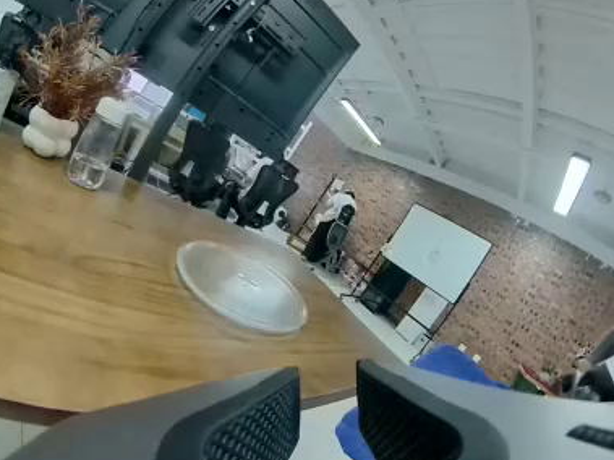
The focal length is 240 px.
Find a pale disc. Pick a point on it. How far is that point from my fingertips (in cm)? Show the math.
Where the fingertips would meet: pixel (348, 359), depth ~ 11.0 cm
Pale disc: pixel (240, 285), depth ~ 40.7 cm
Forward = object depth - fingertip depth = 40.7 - 11.0 = 29.7 cm
Right of the fingertips ~ -16.6 cm
Down from the fingertips ~ 1.4 cm
Straight-line distance = sqrt(forward**2 + right**2 + down**2) = sqrt(29.7**2 + (-16.6)**2 + 1.4**2) = 34.1 cm
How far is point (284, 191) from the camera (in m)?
2.690
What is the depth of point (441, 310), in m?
3.156
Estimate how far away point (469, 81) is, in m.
2.110
